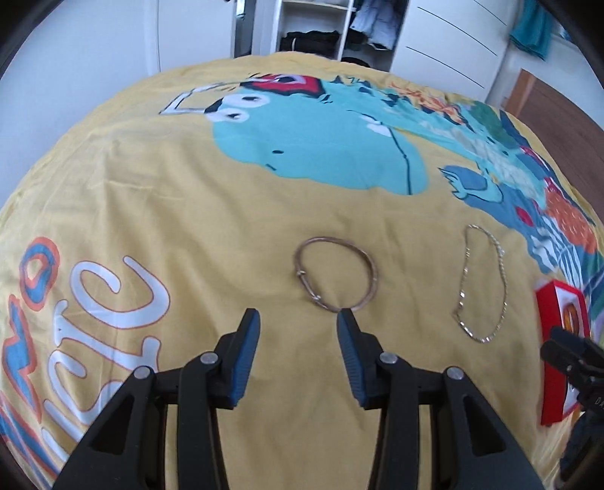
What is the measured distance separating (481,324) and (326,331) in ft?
0.532

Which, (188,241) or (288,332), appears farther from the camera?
(188,241)

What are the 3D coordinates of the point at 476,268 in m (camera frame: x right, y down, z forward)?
(0.199, 0.016, 0.204)

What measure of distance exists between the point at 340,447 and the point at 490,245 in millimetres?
284

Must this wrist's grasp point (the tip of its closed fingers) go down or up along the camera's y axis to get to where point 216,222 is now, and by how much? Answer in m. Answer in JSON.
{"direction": "up", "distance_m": 0.062}

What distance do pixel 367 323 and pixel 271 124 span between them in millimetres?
291

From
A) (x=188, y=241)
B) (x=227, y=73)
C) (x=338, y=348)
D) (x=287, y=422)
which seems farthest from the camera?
(x=227, y=73)

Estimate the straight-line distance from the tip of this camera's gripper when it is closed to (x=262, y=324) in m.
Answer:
0.035

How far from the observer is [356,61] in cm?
121.3

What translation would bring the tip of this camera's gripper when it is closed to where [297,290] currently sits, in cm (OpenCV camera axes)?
(-0.1, -0.8, 3.8)

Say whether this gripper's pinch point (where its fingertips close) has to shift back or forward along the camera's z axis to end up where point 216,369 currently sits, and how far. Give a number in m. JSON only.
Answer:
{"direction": "back", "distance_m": 0.060}

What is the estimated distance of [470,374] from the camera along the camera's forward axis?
0.140 meters

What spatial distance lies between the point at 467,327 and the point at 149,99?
0.694 meters

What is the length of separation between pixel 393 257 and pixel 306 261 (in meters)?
0.080

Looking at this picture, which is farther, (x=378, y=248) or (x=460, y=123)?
(x=460, y=123)

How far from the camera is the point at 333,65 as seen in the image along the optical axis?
61.2 cm

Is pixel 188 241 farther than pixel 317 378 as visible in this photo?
Yes

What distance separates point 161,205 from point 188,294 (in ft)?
0.325

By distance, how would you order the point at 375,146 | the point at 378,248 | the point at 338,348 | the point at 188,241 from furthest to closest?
the point at 375,146 > the point at 378,248 > the point at 188,241 > the point at 338,348

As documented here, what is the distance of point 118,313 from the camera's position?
131 millimetres

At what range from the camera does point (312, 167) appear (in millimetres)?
248

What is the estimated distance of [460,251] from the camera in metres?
0.213

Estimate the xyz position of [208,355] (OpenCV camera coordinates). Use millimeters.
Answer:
(-34, 38, 76)

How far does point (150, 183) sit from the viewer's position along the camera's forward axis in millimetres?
203

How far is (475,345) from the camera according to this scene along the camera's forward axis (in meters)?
0.156

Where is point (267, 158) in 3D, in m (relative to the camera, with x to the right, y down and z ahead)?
(-0.037, -0.111, 0.249)

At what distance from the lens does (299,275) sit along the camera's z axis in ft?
0.571
